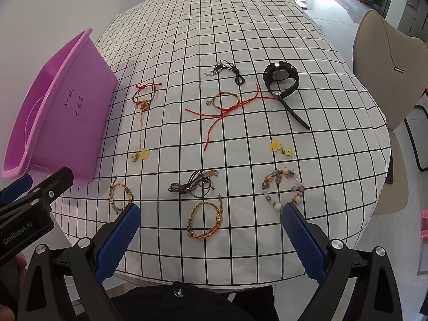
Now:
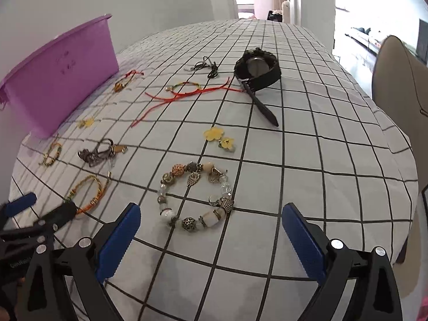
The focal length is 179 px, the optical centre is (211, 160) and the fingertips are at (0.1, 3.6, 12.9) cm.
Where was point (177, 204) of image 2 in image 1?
[276, 197]
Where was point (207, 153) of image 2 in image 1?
[278, 160]
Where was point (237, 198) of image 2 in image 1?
[304, 183]
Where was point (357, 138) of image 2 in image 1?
[352, 125]
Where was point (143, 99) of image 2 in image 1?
[189, 118]
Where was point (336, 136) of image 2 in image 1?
[340, 126]
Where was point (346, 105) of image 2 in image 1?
[342, 94]
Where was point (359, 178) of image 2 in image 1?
[356, 155]
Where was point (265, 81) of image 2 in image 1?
[291, 90]
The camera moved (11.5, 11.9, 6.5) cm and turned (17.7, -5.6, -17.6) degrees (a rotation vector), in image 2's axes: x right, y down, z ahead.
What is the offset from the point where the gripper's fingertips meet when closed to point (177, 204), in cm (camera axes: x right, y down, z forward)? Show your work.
In image 1: (276, 197)
Lens distortion: too large to triangulate
Depth: about 14.0 cm
Right of the camera: about -2.7 cm
Down from the camera: about 3.6 cm
Offset = (right, down, depth) - fingertips = (-2.7, 3.6, 14.0) - (0.1, 3.6, 12.9) = (-2.8, 0.0, 1.1) cm
Would closing now pinch that exact spot? maybe
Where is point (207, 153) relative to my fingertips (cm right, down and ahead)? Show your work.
In image 1: (278, 160)
Lens distortion: small
Without the rotation = (278, 160) rotated by (-17.7, 5.6, 17.6) degrees = (292, 244)
Shift in y = 244 - 153 = 91 px
Pixels from centre = 244 - 160 = 84 px
Depth = (focal length * move down - pixels from centre * move ahead) / shift = (179 * 11.9 - 84 * 6.5) / 91 = (2130.1 - 546) / 91 = 1584.1 / 91 = 17.4 cm
Right of the camera = (x - centre x) * depth / focal length = (207 - 211) * 17.4 / 179 = -0.4 cm
Down from the camera = (y - centre y) * depth / focal length = (153 - 160) * 17.4 / 179 = -0.7 cm
Offset = (right, down, depth) - fingertips = (-0.4, -0.7, 17.4) - (0.1, 3.6, 12.9) = (-0.5, -4.3, 4.5) cm
Would closing now pinch that exact spot? no
